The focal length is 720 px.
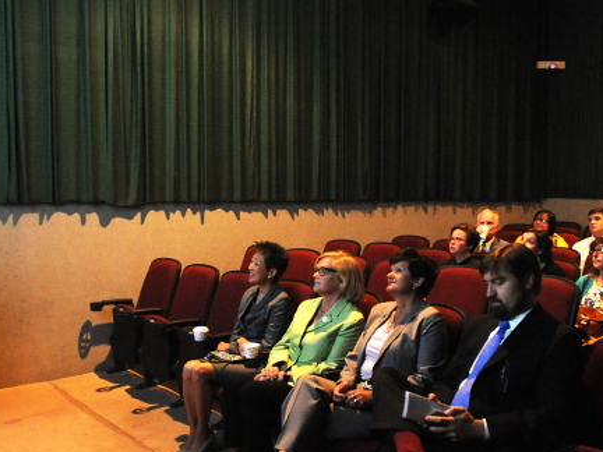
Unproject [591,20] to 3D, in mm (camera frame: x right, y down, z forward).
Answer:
(3437, -2425, 9374)

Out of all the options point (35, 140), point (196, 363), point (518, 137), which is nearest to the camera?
point (196, 363)

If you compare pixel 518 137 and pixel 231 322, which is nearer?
pixel 231 322

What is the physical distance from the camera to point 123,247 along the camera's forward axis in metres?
5.63

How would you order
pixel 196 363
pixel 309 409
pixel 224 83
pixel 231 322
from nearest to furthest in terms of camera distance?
pixel 309 409
pixel 196 363
pixel 231 322
pixel 224 83

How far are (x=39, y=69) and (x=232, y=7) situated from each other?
1922mm

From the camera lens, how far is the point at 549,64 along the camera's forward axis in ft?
31.3

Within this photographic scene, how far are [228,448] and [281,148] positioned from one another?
3.64 meters

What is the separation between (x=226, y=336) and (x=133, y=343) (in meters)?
0.98

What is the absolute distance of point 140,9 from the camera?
5800mm

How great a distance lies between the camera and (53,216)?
529cm

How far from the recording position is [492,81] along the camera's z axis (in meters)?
9.00

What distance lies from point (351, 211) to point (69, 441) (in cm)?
426

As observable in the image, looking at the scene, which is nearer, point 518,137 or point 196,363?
point 196,363

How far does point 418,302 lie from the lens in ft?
9.84

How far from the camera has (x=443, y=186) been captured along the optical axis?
8.46 meters

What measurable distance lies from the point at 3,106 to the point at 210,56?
1893 mm

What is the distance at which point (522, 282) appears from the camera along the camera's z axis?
2.39m

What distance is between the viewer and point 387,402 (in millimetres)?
2399

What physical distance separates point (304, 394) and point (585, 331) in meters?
1.79

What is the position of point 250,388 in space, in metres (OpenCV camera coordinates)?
(-0.22, 0.71, 3.07)

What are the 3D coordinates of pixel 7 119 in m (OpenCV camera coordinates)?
(-2.08, -0.75, 5.05)

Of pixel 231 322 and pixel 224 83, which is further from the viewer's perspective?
pixel 224 83
